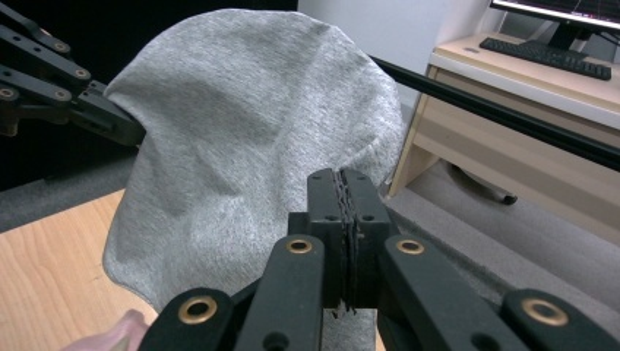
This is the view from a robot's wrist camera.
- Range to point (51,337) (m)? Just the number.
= 0.38
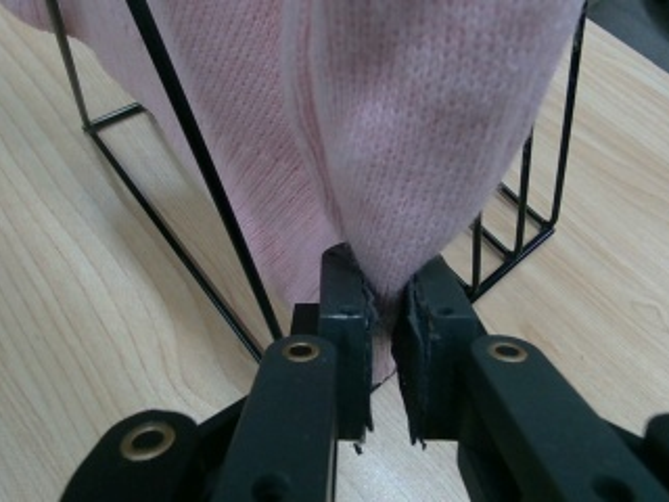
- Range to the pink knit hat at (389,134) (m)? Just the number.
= 0.07
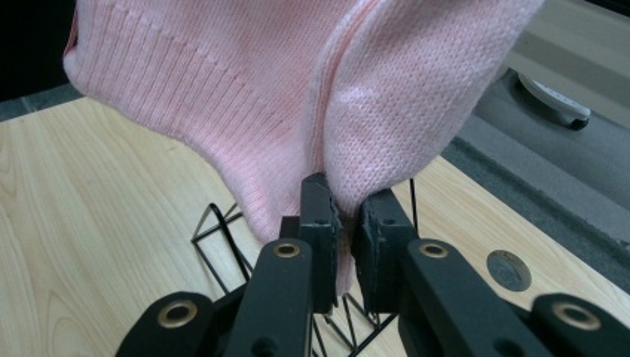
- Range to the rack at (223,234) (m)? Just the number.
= 0.36
